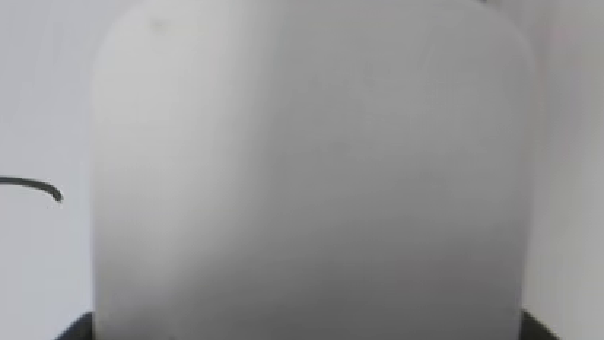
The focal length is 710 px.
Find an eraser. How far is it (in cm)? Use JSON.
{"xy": [310, 245], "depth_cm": 9.8}
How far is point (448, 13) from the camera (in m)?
0.095
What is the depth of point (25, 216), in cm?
26.6
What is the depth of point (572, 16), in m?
0.258
